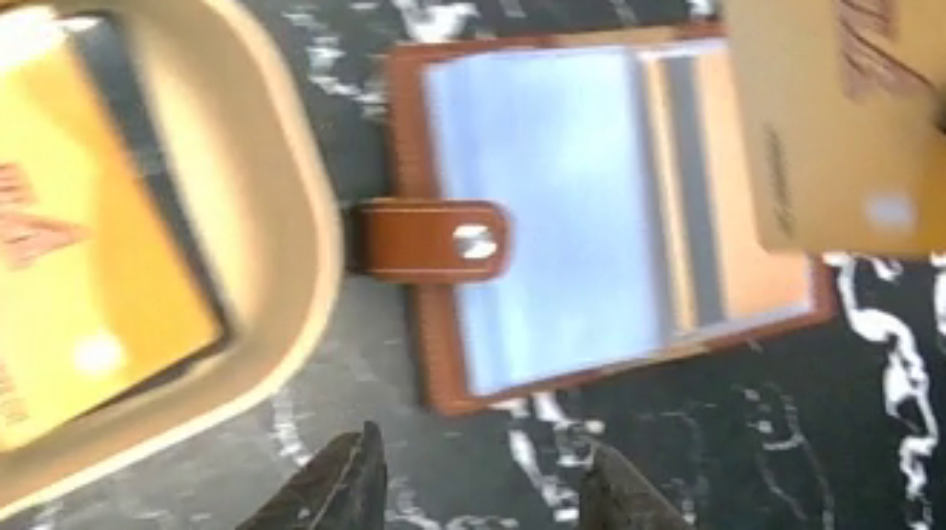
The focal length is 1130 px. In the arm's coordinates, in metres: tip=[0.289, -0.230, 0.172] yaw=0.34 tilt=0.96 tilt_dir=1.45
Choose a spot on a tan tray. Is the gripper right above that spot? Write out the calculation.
Tan tray: at (253, 181)
Going straight down, the gripper lands at: (176, 376)
Error right in the picture ≈ 0.020 m
Error up in the picture ≈ 0.046 m
Picture right, in the arm's axes = (cos(yaw), sin(yaw)) = (cos(0.34), sin(0.34)) = (0.943, 0.333)
Picture up, in the arm's axes = (-sin(yaw), cos(yaw)) = (-0.333, 0.943)
Move = error right × picture right + error up × picture up = 0.020 × (0.943, 0.333) + 0.046 × (-0.333, 0.943) = (0.004, 0.050) m
Goal = tip + move = (0.289, -0.230) + (0.004, 0.050) = (0.293, -0.180) m
Distance to move = √(0.004² + 0.050²) = 0.050 m
Lined up (within 0.02 m)? 0.050 ≥ 0.02, so no
